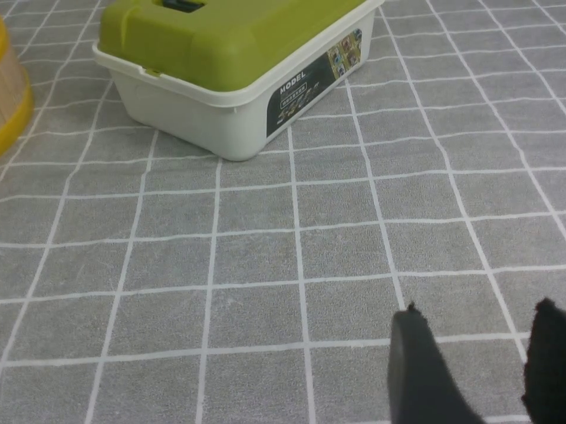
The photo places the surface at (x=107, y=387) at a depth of 9.7 inches.
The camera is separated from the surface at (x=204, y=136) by 14.3 inches.
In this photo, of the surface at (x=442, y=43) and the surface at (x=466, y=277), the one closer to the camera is the surface at (x=466, y=277).
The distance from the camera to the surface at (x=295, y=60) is 13.6 inches.
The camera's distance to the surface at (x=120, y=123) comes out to 16.5 inches.
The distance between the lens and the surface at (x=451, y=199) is 12.7 inches.
